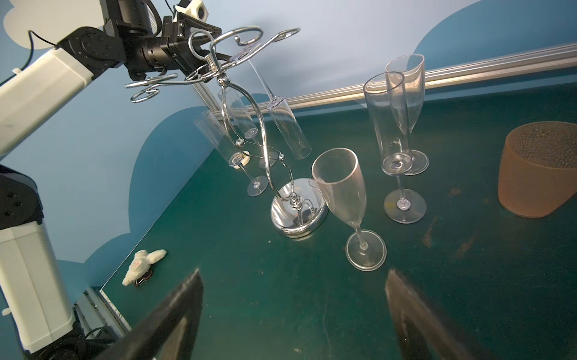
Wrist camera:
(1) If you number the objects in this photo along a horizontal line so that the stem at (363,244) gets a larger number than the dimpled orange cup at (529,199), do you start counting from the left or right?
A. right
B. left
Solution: A.
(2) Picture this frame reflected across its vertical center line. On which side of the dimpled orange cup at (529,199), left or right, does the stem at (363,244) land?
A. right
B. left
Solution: A.
